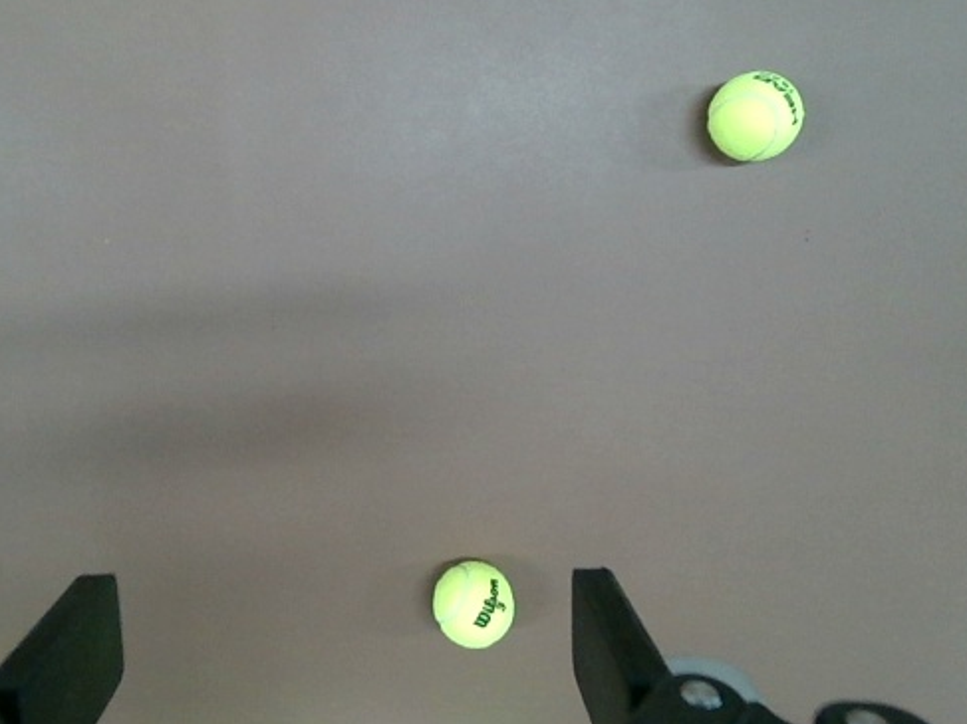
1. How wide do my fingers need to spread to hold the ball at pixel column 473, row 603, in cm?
6.9 centimetres.
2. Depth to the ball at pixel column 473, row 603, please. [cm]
61.9 centimetres.
